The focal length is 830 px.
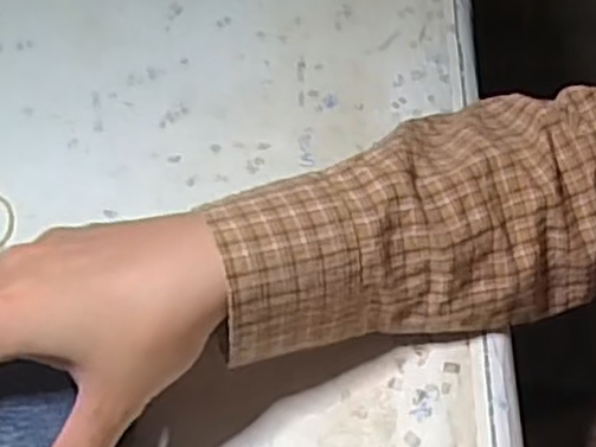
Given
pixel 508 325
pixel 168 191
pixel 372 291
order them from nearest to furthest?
pixel 372 291, pixel 508 325, pixel 168 191

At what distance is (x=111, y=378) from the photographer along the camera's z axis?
315 mm

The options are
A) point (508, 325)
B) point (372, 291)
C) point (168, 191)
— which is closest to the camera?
point (372, 291)

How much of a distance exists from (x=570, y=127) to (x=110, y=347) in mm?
210

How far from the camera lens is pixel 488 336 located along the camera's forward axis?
1.230ft

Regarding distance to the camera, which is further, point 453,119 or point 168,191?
point 168,191

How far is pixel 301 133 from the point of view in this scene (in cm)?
46.0

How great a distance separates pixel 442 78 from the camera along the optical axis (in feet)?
1.540

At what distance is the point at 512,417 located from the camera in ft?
1.169

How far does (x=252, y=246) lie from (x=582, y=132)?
0.521ft

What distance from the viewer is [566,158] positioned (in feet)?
1.188

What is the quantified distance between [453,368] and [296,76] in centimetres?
20.6

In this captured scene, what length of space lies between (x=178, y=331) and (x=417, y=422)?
112 millimetres

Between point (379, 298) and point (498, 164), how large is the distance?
0.077 m

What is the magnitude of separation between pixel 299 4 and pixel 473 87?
0.127 metres

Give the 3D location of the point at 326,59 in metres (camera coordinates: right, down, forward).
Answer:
(0.018, -0.095, 0.496)

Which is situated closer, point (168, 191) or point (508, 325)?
point (508, 325)

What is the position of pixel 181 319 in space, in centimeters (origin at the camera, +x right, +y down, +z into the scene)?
(-3.8, 3.3, 31.1)

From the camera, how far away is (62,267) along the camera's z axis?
0.319m

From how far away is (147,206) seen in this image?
1.527ft

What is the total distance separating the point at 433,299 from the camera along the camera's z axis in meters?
0.349

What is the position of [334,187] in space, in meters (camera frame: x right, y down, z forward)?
(0.015, -0.014, 0.331)
